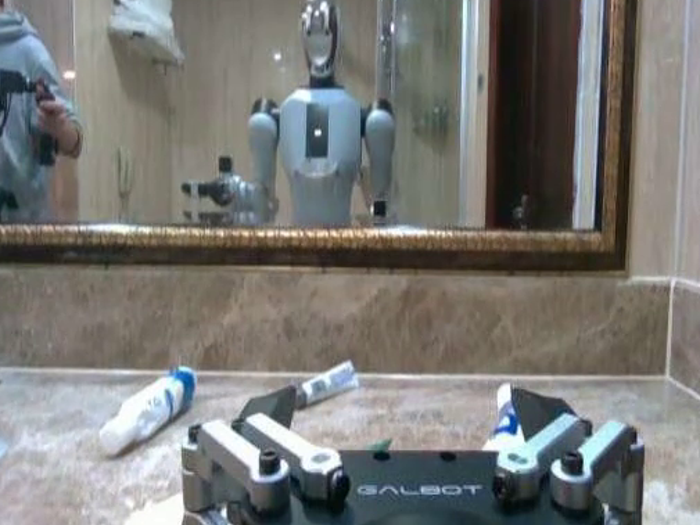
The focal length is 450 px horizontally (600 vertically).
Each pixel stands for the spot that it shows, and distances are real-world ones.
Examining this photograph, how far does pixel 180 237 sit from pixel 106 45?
6.752 ft

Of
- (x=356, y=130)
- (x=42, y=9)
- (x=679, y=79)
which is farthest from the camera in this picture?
(x=42, y=9)

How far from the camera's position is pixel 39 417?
1.982 ft

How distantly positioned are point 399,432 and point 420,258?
0.749 feet

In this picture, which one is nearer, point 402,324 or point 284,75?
point 402,324

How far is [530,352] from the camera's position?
27.96 inches

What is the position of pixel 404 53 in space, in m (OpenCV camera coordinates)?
(0.284, -0.819, 2.334)

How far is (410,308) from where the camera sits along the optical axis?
71.6 cm

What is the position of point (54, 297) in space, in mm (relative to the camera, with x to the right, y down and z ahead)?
(-469, 41, 752)

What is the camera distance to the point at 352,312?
722 mm

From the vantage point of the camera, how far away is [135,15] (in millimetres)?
2450

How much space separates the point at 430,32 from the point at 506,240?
1.900 m

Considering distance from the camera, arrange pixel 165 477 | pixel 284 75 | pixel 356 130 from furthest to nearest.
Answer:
pixel 284 75 > pixel 356 130 > pixel 165 477

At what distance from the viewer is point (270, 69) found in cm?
311.0

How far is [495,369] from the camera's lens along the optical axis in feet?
2.345

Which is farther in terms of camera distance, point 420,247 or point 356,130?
point 356,130

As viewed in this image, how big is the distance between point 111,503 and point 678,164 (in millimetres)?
849

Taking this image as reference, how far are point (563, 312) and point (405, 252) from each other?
26.5cm

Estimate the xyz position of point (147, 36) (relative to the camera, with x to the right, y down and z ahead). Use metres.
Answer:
(-1.072, -0.902, 2.461)

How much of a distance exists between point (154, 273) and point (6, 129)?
1.195 meters

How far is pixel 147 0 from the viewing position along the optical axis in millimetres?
2521

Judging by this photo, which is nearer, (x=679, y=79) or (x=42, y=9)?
(x=679, y=79)

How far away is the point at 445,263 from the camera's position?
70.7cm
